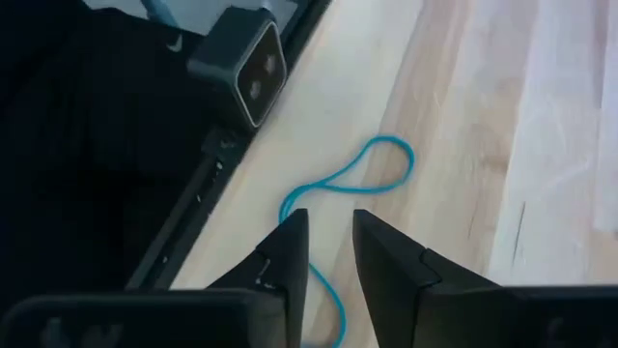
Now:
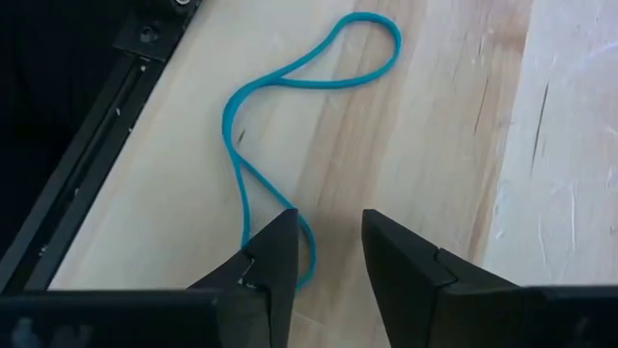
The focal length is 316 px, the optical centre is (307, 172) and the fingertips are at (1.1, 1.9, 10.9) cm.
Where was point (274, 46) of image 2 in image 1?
[317, 160]
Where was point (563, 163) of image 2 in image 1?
[537, 263]
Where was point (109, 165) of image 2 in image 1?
[192, 242]
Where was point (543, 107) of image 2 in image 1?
[521, 218]
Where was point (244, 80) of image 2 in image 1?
[296, 185]
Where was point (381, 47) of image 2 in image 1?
[399, 164]
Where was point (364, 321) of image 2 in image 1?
out of view
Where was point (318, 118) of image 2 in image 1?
[349, 216]
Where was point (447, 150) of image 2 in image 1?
[447, 248]
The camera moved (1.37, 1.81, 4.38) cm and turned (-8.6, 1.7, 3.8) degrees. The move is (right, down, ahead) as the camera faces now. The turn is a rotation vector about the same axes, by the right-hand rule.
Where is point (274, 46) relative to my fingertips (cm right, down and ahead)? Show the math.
Same point in image 1: (317, 160)
Lens distortion: small
Corrected for the turn = (317, 160) rotated by (8.6, -1.7, -3.8) degrees = (305, 112)
Shift in y = 112 − 46 = 66 px
Pixels from centre = 112 − 172 = -60 px
Depth = (focal length × move down − pixels from centre × move ahead) ÷ shift = (316 × 1.81 − (-60) × 4.38) ÷ 66 = (571.96 − (-262.8)) ÷ 66 = 834.76 ÷ 66 = 12.6 cm
Right of the camera = (x − centre x) × depth ÷ focal length = (274 − 307) × 12.6 ÷ 316 = -1.3 cm
Down from the camera = (y − centre y) × depth ÷ focal length = (46 − 172) × 12.6 ÷ 316 = -5.0 cm
From the fingertips = (right, down, depth) − fingertips = (-1.3, -5.0, 12.6) − (1.1, 1.9, 10.9) = (-2.4, -6.9, 1.7) cm
Between the fingers? no
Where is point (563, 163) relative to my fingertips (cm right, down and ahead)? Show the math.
Same point in image 1: (537, 263)
Lens distortion: small
Corrected for the turn = (537, 263) rotated by (8.6, -1.7, -3.8) degrees = (521, 198)
Shift in x = 521 − 563 = -42 px
Pixels from centre = 521 − 307 = 214 px
Depth = (focal length × move right − pixels from centre × move ahead) ÷ shift = (316 × 1.37 − 214 × 4.38) ÷ (-42) = (432.92 − 937.32) ÷ (-42) = -504.4 ÷ (-42) = 12.0 cm
Right of the camera ≈ 9.9 cm
Down from the camera ≈ -0.3 cm
From the fingertips = (right, down, depth) − fingertips = (9.9, -0.3, 12.0) − (1.1, 1.9, 10.9) = (8.8, -2.2, 1.1) cm
Between the fingers? no
